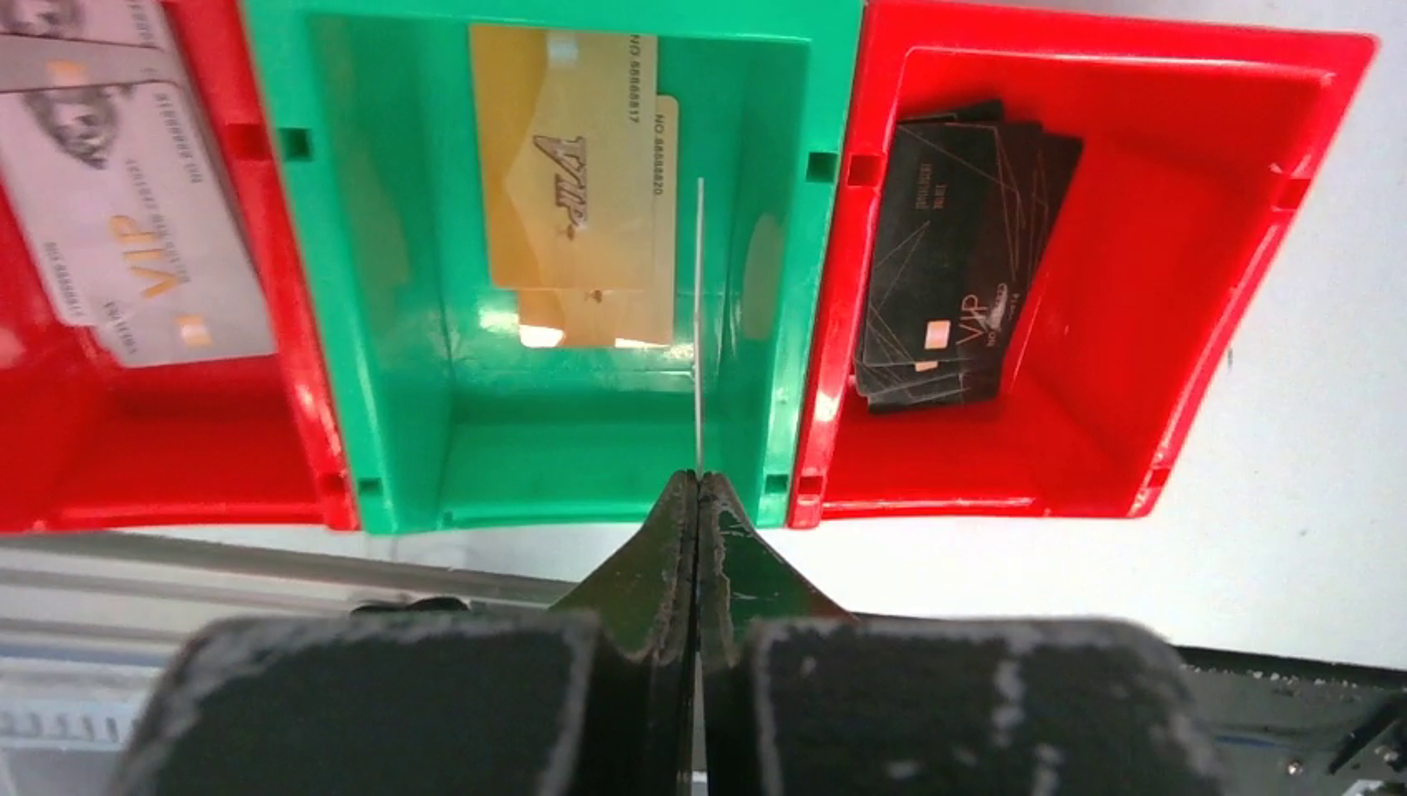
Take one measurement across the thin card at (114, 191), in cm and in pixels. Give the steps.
Real size ≈ 8.5 cm
Endpoints: (75, 89), (180, 361)
Size in the image = √((180 - 75)² + (361 - 89)²) = 292 px
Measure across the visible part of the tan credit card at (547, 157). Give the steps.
Real size ≈ 5.3 cm
Endpoints: (479, 156), (650, 159)
Size in the image = √((650 - 479)² + (159 - 156)²) = 171 px
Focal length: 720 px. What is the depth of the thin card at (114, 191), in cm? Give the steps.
Depth = focal length · real size / size in the image = 720 · 8.5 / 292 = 21.0 cm
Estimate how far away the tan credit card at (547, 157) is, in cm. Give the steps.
Depth = focal length · real size / size in the image = 720 · 5.3 / 171 = 22.3 cm
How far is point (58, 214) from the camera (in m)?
0.215
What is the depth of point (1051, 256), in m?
0.258
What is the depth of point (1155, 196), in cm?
21.3
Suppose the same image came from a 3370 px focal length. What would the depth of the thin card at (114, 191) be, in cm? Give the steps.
Depth = focal length · real size / size in the image = 3370 · 8.5 / 292 = 98.1 cm
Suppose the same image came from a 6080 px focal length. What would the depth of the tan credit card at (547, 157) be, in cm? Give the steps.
Depth = focal length · real size / size in the image = 6080 · 5.3 / 171 = 188.4 cm
